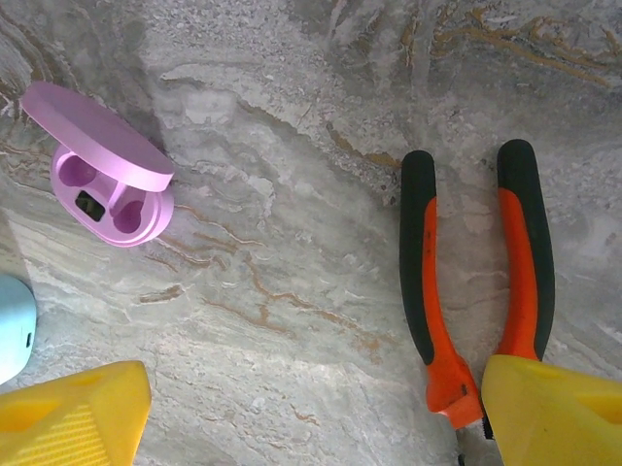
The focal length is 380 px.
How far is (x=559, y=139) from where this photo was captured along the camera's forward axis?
0.477ft

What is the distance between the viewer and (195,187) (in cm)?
17.6

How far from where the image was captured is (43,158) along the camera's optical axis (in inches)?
7.45

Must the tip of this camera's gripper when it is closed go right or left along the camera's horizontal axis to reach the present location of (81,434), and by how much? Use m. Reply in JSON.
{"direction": "left", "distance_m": 0.043}

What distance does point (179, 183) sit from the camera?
17.7 cm

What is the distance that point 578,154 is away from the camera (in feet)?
0.47

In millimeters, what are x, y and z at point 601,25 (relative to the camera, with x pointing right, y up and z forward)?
(106, 77, 139)

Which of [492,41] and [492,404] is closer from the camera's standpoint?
[492,404]

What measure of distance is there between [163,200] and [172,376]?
0.09m

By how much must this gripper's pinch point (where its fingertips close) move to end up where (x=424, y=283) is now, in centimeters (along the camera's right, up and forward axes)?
(4.1, 1.6, 5.0)

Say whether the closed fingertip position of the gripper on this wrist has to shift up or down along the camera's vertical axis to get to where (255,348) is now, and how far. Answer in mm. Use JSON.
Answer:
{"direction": "down", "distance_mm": 19}

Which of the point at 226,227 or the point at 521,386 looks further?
the point at 226,227

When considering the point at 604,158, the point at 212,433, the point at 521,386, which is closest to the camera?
the point at 521,386

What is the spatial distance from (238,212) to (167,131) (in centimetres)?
5.0

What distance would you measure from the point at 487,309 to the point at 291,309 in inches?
3.31

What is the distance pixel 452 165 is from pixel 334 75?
61 millimetres

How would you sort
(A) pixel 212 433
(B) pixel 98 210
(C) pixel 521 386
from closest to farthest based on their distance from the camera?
(C) pixel 521 386 → (B) pixel 98 210 → (A) pixel 212 433

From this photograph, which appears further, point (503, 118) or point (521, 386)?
point (503, 118)

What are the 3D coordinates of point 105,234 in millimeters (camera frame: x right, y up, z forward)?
(-91, 0, 166)

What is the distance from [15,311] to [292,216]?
146 millimetres

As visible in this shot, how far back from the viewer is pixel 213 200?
0.573 ft

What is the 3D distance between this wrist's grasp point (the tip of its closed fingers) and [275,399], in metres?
0.10

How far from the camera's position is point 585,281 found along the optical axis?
0.488 feet

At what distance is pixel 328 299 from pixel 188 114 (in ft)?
0.35

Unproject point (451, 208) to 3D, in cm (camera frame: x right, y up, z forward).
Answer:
(5.7, 1.0, 15.6)

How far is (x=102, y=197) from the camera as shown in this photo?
16.4cm

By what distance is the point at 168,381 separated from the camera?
0.622ft
